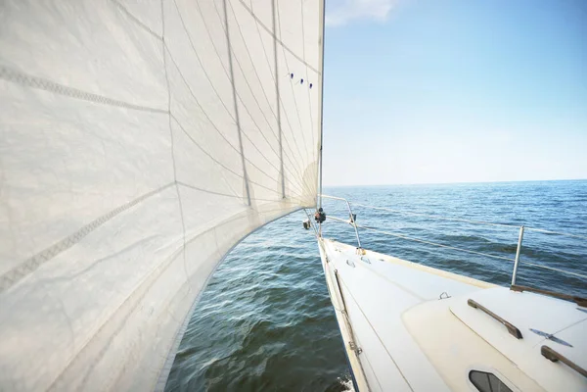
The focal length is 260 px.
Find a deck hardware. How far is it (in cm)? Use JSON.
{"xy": [518, 255], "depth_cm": 260.0}
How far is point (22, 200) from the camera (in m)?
0.921
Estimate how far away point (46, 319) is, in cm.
95.4
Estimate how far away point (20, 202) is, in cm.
91.9
